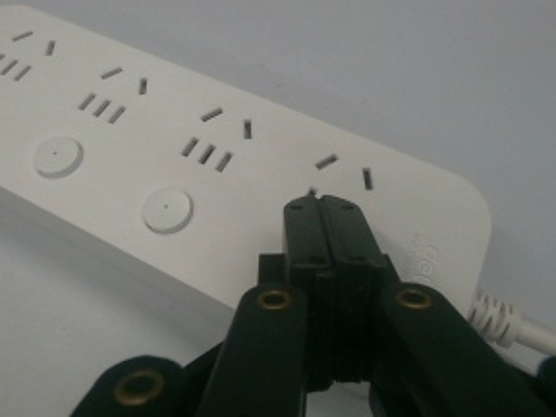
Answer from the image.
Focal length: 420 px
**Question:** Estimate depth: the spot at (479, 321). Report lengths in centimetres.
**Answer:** It's about 11.9 cm away.

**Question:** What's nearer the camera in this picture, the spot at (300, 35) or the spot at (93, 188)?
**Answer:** It's the spot at (93, 188).

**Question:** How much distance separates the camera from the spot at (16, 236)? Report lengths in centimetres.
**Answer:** I'd say 15.3 cm.

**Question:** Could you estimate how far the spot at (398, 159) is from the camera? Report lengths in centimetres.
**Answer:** The camera is 13.1 cm from the spot at (398, 159).

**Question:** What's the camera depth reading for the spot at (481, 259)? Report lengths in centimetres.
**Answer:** I'd say 11.7 cm.

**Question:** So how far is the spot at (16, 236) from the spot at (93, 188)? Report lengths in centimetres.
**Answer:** Around 5.1 cm.

